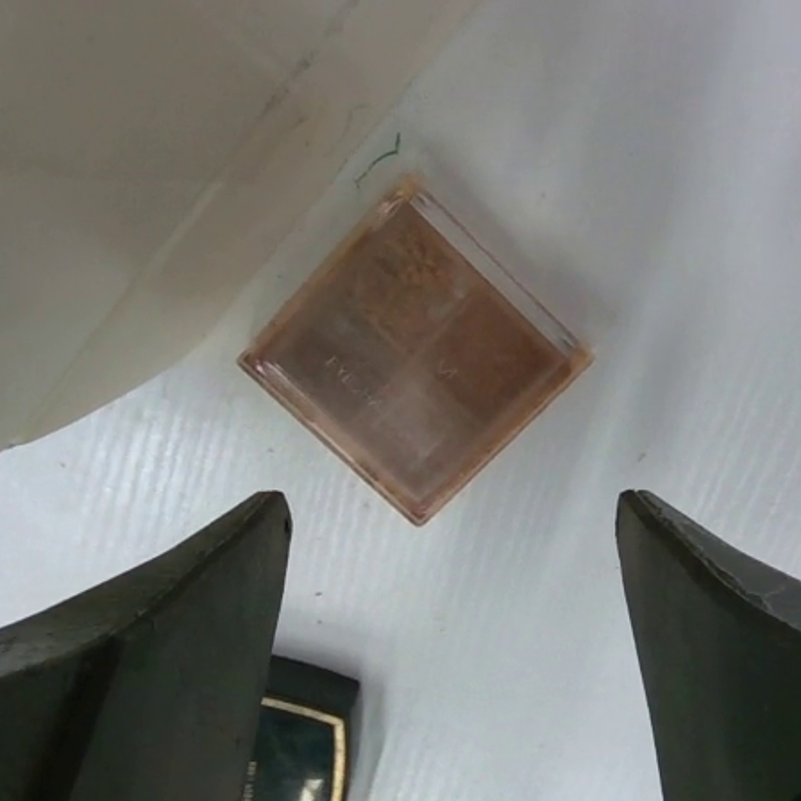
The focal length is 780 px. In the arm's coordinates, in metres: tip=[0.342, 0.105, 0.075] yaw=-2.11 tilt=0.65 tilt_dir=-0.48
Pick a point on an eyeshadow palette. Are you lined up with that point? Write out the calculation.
Eyeshadow palette: at (412, 353)
Where the gripper would land if it went straight down: (460, 423)
Offset right in the image ≈ -0.014 m
Offset up in the image ≈ 0.020 m
Image right, in the arm's axes = (cos(yaw), sin(yaw)) = (cos(-2.11), sin(-2.11)) = (-0.513, -0.858)
Image up, in the arm's axes = (-sin(yaw), cos(yaw)) = (0.858, -0.513)
Move = offset right × image right + offset up × image up = -0.014 × (-0.513, -0.858) + 0.020 × (0.858, -0.513) = (0.024, 0.002) m
Goal = tip + move = (0.342, 0.105) + (0.024, 0.002) = (0.366, 0.107) m
Length of the move = √(0.024² + 0.002²) = 0.024 m
Lined up (within 0.02 m)? 0.024 ≥ 0.02, so no
